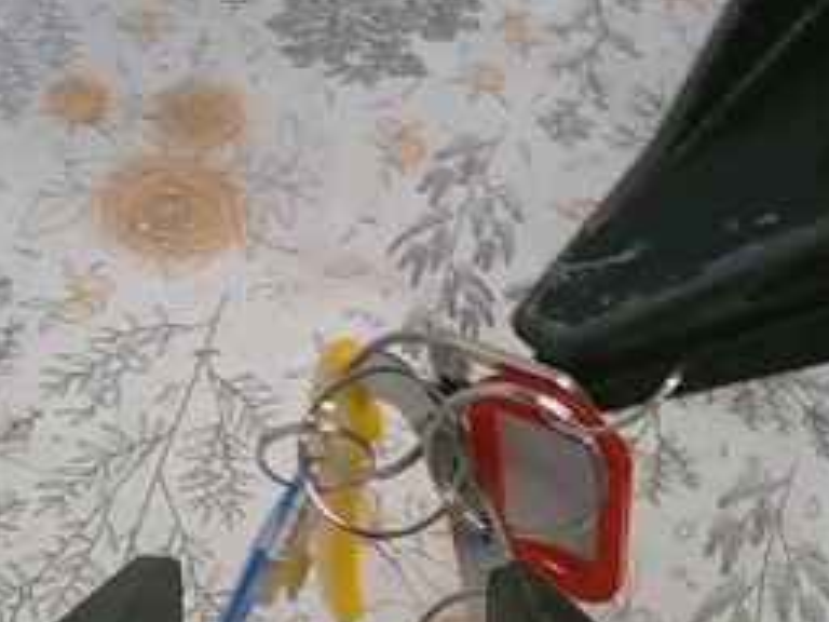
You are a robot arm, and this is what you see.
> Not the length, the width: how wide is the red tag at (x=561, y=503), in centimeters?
I'd put it at 1.8 cm.
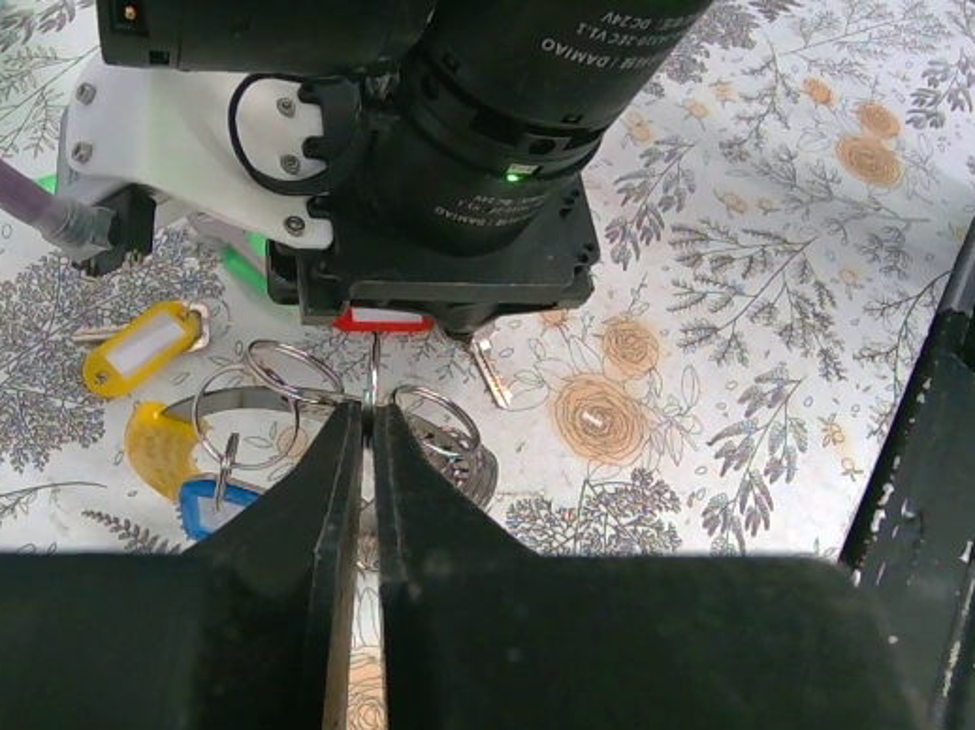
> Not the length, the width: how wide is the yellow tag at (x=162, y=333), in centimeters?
I'd put it at 2.1 cm.
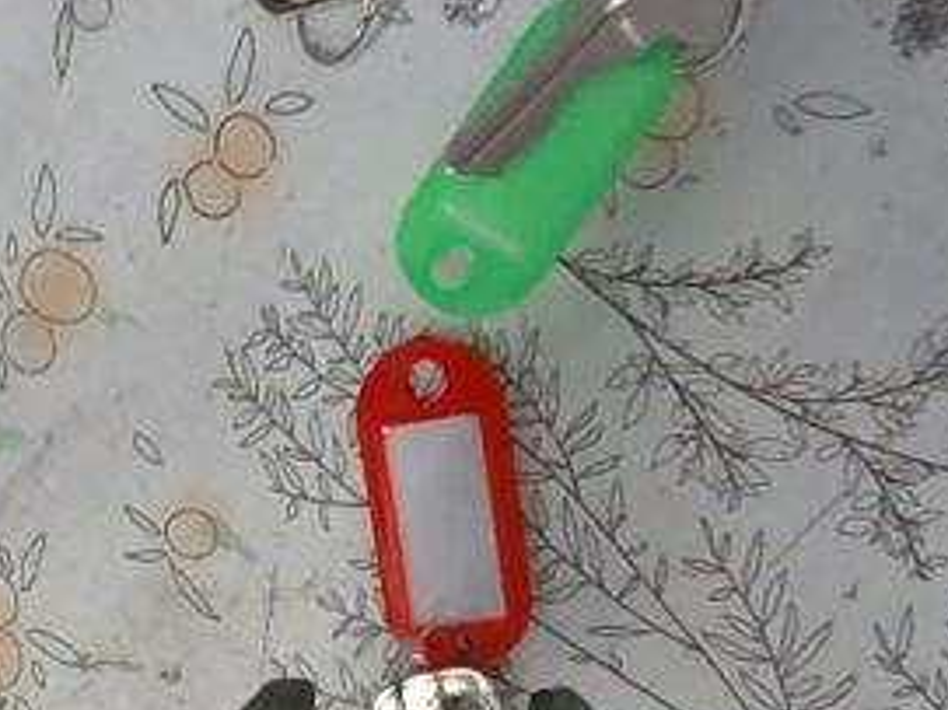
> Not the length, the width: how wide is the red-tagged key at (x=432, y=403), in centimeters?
I'd put it at 2.1 cm.
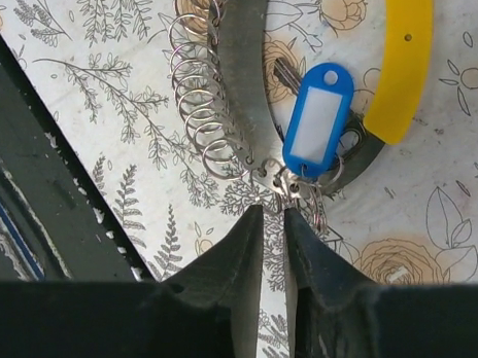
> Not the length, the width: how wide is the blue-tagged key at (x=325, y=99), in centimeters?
I'd put it at 2.2 cm.
